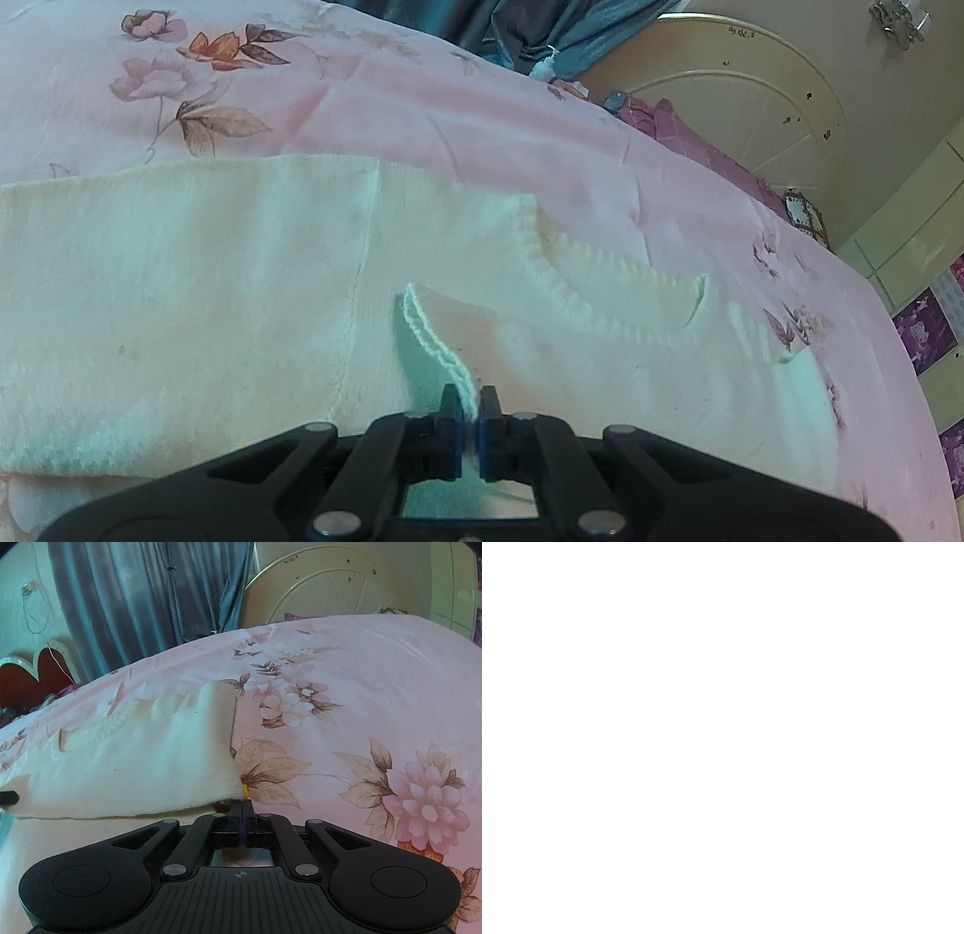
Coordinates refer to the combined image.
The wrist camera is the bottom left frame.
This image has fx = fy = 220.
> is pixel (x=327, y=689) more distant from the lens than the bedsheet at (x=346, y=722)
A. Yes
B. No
A. Yes
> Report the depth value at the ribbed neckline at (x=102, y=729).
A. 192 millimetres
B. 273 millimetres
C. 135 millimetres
B. 273 millimetres
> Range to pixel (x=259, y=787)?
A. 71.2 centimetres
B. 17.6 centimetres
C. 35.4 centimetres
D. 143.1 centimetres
B. 17.6 centimetres
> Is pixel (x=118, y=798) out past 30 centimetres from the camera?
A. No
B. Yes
A. No
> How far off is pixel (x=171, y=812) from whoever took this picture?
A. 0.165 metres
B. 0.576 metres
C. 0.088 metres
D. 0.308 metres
A. 0.165 metres
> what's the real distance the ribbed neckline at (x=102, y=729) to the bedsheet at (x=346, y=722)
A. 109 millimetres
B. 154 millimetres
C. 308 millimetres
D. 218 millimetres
C. 308 millimetres
